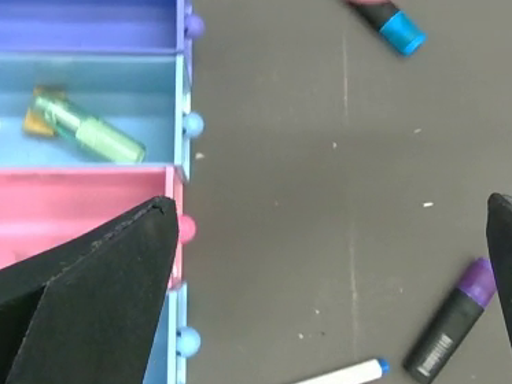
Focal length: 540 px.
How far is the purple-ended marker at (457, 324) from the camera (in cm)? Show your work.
Actual span ≈ 2.8 cm
Endpoints: (437, 310), (469, 332)
Apparent span = √((469 - 437)² + (332 - 310)²) = 39 px
Distance = focal length × actual span / apparent span = 540 × 2.8 / 39 = 38.8 cm
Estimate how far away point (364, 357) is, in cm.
40.4
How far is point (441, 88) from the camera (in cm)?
46.2
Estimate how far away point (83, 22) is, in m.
0.420
